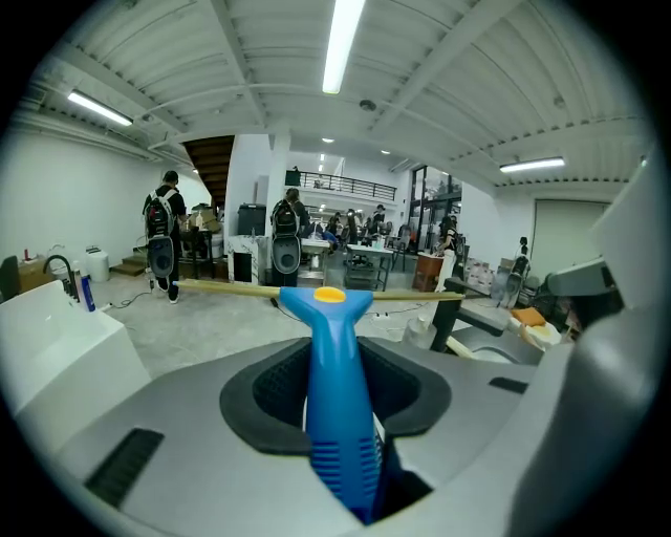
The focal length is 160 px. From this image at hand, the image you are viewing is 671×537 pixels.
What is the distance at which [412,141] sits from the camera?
231.3cm

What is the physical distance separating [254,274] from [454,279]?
7.373ft

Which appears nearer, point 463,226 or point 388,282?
point 388,282

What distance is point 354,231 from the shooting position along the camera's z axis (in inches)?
113.80

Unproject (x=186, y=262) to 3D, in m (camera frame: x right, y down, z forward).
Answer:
(-2.507, -0.030, 2.127)

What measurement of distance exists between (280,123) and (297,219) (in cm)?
184.0

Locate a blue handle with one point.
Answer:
(337, 399)

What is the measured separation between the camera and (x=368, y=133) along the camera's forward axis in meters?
2.270

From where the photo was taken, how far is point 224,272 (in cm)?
241.1

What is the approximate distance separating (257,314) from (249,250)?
873mm

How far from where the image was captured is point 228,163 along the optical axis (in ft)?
9.102

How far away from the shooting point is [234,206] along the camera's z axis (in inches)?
97.83

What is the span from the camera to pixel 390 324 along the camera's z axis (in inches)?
68.48

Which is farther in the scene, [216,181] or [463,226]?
[463,226]

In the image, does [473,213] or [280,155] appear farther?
[473,213]

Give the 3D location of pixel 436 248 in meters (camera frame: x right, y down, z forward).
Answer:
(1.965, -0.313, 2.675)

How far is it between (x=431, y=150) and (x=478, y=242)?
306.2 cm

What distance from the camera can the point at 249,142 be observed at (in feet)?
7.977
